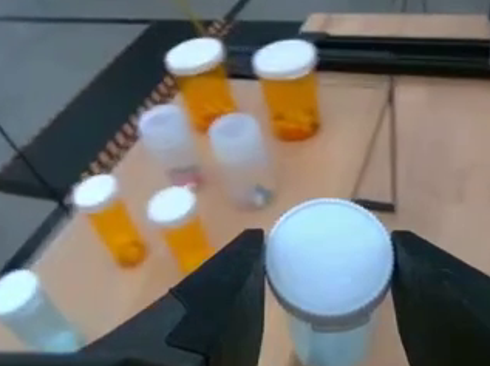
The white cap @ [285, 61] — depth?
Relative to the camera, the white cap @ [285, 61] sits at a depth of 35.7 cm.
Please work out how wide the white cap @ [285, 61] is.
The white cap @ [285, 61] is approximately 4.8 cm in width.
